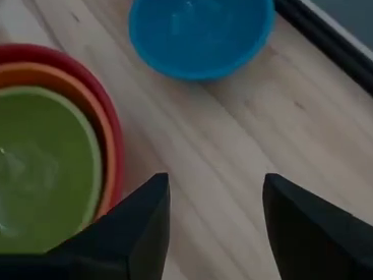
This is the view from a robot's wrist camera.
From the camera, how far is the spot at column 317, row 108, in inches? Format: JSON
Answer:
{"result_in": 14.4}
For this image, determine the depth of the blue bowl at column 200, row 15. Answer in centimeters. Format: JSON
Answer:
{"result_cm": 39.9}
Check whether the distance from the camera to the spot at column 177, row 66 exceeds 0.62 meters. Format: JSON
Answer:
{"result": false}
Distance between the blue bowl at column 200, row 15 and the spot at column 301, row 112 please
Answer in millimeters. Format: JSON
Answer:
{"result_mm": 167}
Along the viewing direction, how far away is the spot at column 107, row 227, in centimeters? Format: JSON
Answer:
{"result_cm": 6.8}
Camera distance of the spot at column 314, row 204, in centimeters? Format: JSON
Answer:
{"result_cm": 8.1}
